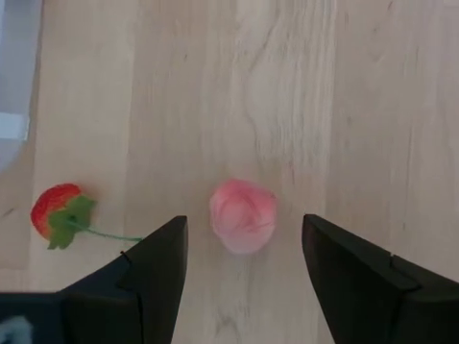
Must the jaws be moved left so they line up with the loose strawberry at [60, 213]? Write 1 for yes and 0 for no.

1

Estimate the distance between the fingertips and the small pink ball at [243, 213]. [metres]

0.013

